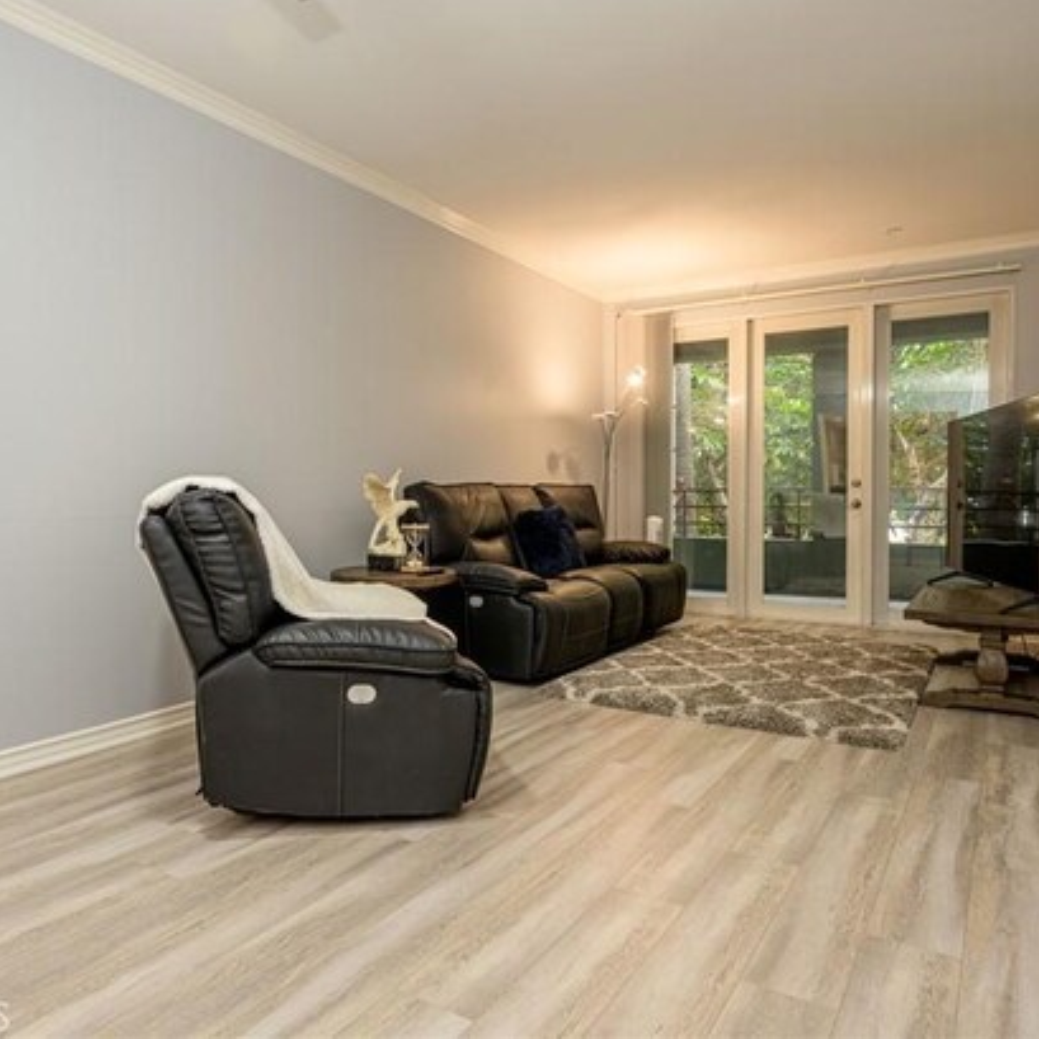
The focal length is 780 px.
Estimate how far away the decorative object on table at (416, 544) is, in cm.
376.6
